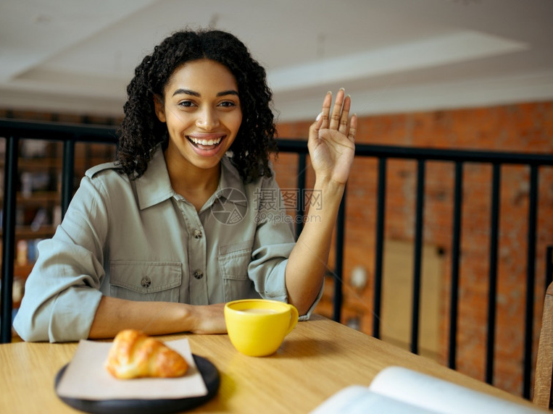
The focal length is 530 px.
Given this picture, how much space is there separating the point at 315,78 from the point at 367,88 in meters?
0.57

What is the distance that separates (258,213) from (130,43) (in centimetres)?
448

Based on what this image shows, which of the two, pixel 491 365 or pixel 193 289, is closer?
pixel 193 289

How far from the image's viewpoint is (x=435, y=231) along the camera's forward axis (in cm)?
540

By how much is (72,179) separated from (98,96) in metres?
6.85

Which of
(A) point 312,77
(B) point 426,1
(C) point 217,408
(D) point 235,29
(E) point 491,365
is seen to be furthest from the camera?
(A) point 312,77

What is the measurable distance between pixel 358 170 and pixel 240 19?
2713mm

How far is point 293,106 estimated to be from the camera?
281 inches

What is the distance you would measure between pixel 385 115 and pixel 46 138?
17.0 feet

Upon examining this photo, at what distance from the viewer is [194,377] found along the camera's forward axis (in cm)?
56

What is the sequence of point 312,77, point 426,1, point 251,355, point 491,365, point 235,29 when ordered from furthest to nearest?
point 312,77 → point 235,29 → point 426,1 → point 491,365 → point 251,355

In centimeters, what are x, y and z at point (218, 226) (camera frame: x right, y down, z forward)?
(-12, 4, 104)

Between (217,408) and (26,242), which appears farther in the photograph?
(26,242)

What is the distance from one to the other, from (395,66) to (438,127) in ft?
3.19

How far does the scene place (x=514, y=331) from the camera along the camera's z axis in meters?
4.73

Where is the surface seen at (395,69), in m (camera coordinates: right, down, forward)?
(1.07, -1.24, 4.75)

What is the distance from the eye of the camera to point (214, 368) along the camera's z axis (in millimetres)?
603

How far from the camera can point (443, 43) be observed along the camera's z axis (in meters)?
4.28

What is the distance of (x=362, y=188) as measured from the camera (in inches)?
244

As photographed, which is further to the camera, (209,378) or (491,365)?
(491,365)

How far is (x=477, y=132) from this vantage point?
5010 millimetres

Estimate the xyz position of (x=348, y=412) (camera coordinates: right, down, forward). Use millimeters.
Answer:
(62, 179, 459)

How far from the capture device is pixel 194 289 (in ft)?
3.32
